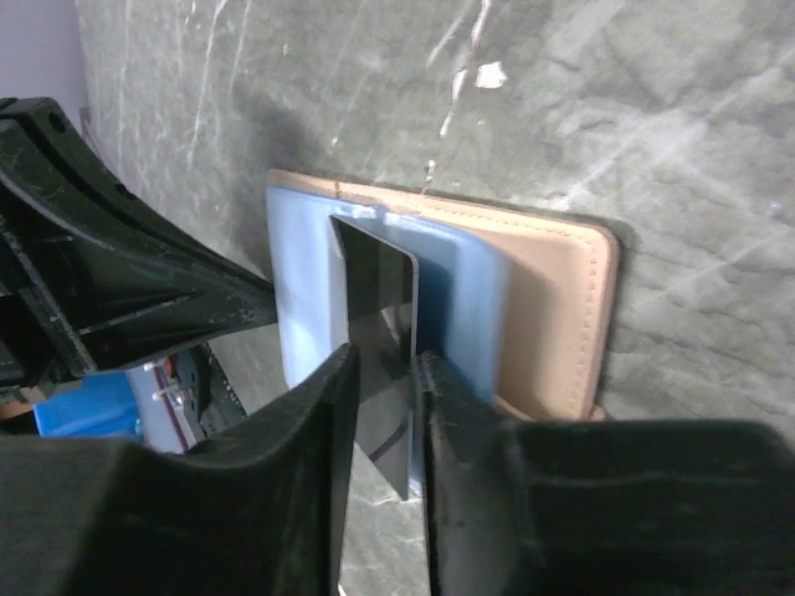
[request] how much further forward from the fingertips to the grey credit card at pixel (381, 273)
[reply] 18 millimetres.
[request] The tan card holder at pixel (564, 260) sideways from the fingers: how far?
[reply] 39 millimetres right.
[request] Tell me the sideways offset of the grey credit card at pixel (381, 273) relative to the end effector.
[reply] 5 millimetres left.
